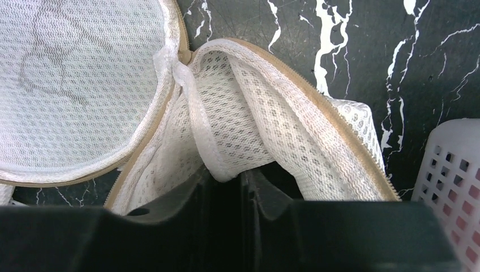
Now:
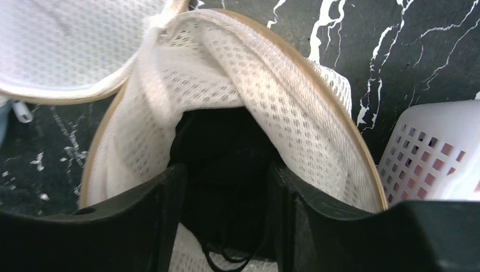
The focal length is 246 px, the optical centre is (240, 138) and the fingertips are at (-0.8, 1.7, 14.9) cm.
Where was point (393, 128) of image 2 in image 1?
[424, 147]
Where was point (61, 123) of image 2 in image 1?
[66, 201]
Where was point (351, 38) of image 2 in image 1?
[361, 61]
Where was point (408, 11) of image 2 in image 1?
[421, 19]
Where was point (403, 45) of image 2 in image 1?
[422, 56]
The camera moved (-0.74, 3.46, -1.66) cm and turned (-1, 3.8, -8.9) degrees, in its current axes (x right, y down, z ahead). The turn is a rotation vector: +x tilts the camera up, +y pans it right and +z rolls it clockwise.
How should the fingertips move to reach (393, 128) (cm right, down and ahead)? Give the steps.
In image 1: (424, 147)
Lens distortion: small
Corrected for the turn = (424, 147) rotated by (1, -3.8, 8.9) degrees = (396, 168)
Disparity in y = 168 − 128 = 40 px
Pixels from centre = 168 − 138 = 30 px
Depth = (focal length × move down − pixels from centre × move ahead) / disparity = (246 × 3.46 − 30 × (-1.66)) / 40 = (851.16 − (-49.8)) / 40 = 900.96 / 40 = 22.5 cm
Right of the camera = (x − centre x) × depth / focal length = (393 − 240) × 22.5 / 246 = 14.0 cm
Down from the camera = (y − centre y) × depth / focal length = (128 − 138) × 22.5 / 246 = -0.9 cm
From the fingertips = (right, down, depth) − fingertips = (14.0, -0.9, 22.5) − (-0.8, 1.7, 14.9) = (14.8, -2.6, 7.6) cm
Between the fingers? no
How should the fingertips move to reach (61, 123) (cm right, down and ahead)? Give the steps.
In image 1: (66, 201)
Lens distortion: small
Corrected for the turn = (66, 201) rotated by (1, -3.8, 8.9) degrees = (33, 169)
Disparity in y = 169 − 123 = 46 px
Pixels from centre = 169 − 138 = 31 px
Depth = (focal length × move down − pixels from centre × move ahead) / disparity = (246 × 3.46 − 31 × (-1.66)) / 46 = (851.16 − (-51.46)) / 46 = 902.62 / 46 = 19.6 cm
Right of the camera = (x − centre x) × depth / focal length = (61 − 240) × 19.6 / 246 = -14.3 cm
Down from the camera = (y − centre y) × depth / focal length = (123 − 138) × 19.6 / 246 = -1.2 cm
From the fingertips = (right, down, depth) − fingertips = (-14.3, -1.2, 19.6) − (-0.8, 1.7, 14.9) = (-13.5, -2.9, 4.7) cm
Between the fingers? no
